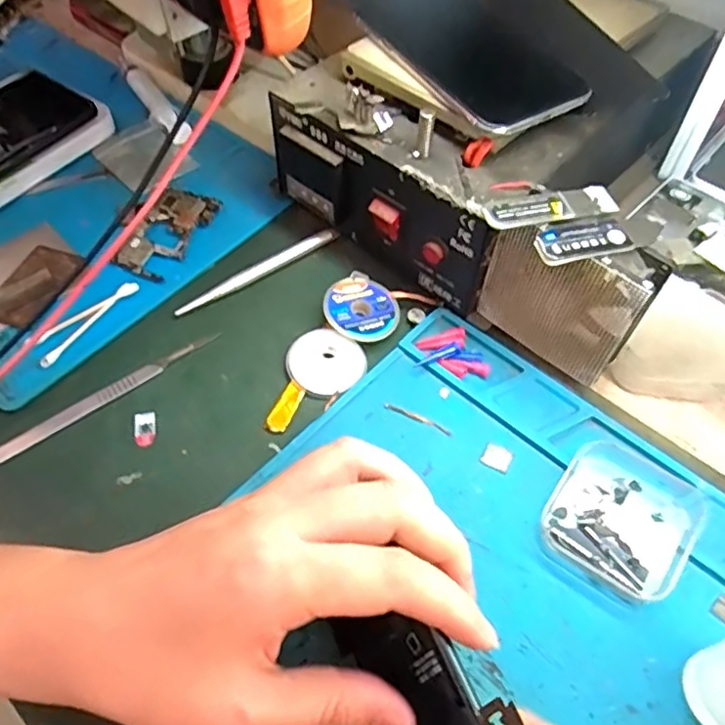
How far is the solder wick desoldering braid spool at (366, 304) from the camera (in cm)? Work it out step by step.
Edges: (322, 308), (400, 309)
Physical span ~ 4.6 cm
Span in pixels = sqrt((400 - 322)**2 + (309 - 308)**2) = 78 px
Focal length ~ 620 px
Depth = focal length * physical span / span in pixels = 620 * 4.6 / 78 = 36.6 cm
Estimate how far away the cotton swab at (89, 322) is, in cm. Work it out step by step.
Edges: (40, 366), (136, 282)
Physical span ~ 7.7 cm
Span in pixels = sqrt((136 - 40)**2 + (366 - 282)**2) = 128 px
Depth = focal length * physical span / span in pixels = 620 * 7.7 / 128 = 37.3 cm
